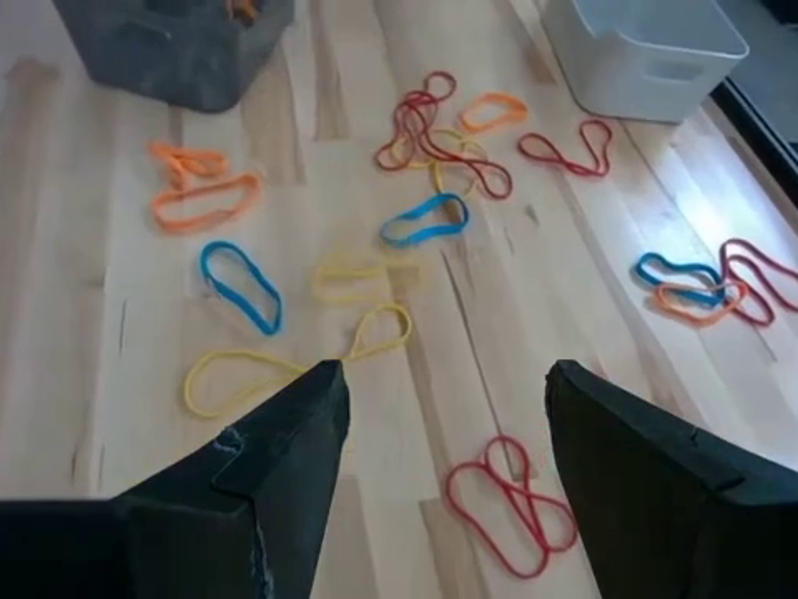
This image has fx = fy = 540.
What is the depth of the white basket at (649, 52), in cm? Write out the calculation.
Real size ≈ 15.9 cm
Edge pixels: (559, 61), (738, 61)
Size in pixels = 738 - 559 = 179 px
Depth = focal length * real size / size in pixels = 540 * 15.9 / 179 = 48.0 cm
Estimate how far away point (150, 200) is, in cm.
36.9
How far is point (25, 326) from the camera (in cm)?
30.5
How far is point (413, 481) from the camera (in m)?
0.298
